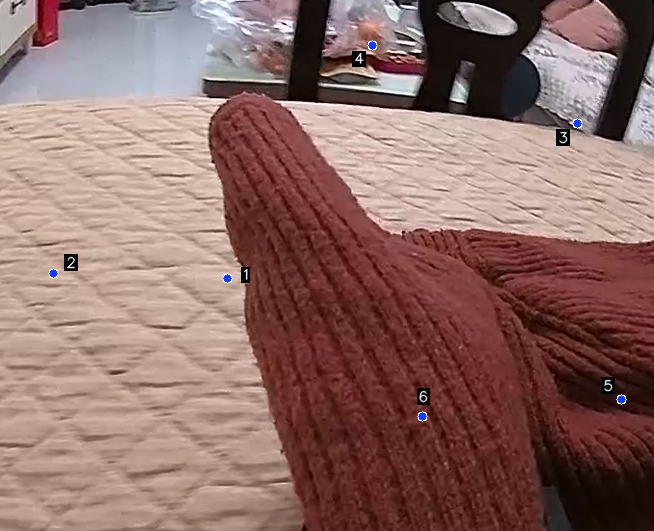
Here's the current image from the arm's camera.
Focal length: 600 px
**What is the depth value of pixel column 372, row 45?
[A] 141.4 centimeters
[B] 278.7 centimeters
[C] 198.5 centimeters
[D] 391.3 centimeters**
A

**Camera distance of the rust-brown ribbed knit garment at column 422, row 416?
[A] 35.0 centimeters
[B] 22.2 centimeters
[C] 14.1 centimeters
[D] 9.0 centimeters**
D

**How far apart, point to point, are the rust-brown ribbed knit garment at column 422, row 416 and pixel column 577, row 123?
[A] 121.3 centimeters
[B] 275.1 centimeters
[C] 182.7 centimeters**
C

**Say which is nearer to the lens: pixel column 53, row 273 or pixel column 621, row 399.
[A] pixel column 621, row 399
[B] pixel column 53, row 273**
A

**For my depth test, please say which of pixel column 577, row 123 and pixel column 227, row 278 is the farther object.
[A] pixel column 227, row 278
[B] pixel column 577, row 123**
B

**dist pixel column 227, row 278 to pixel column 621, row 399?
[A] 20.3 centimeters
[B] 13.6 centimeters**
A

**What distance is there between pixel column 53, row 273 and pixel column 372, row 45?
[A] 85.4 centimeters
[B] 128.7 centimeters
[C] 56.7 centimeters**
B

